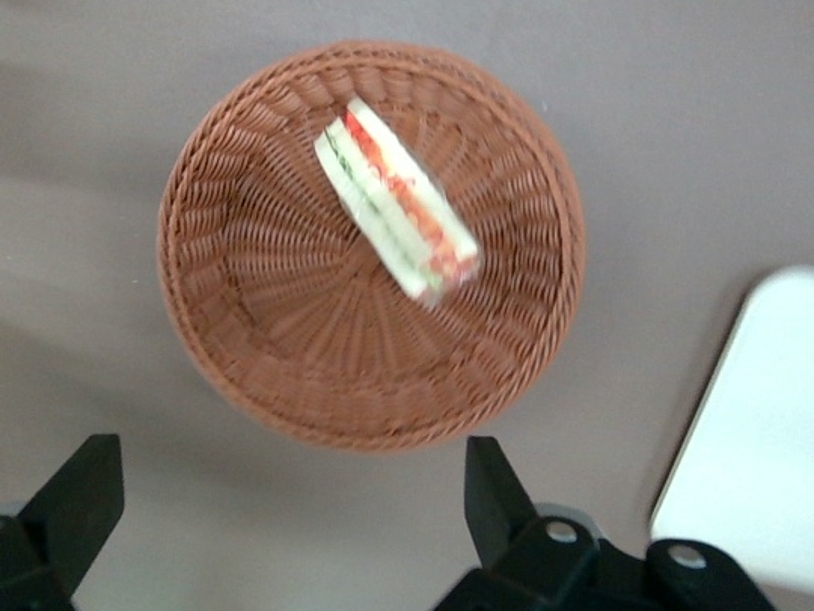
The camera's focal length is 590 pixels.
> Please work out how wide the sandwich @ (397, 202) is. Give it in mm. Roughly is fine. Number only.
50
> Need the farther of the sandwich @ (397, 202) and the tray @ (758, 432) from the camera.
tray
